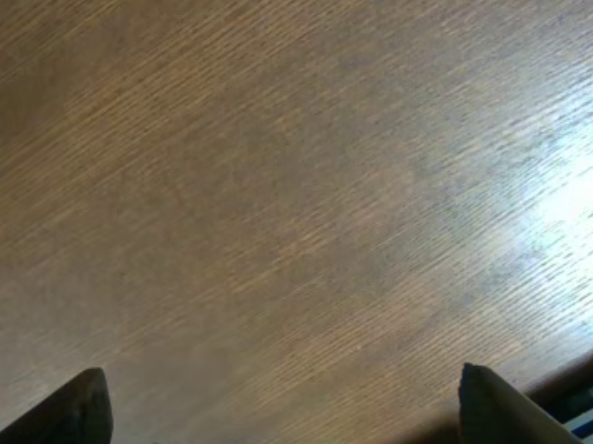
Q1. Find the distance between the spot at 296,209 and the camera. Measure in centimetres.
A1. Roughly 25.4 cm from the viewpoint.

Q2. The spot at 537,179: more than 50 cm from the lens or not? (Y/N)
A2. N

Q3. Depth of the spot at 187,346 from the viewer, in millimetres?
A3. 271 mm from the camera.

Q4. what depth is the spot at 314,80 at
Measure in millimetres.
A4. Looks like 239 mm.

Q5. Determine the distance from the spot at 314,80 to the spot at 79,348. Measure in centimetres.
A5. The distance is about 17.5 cm.

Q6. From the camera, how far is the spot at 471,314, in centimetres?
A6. Roughly 27.3 cm.

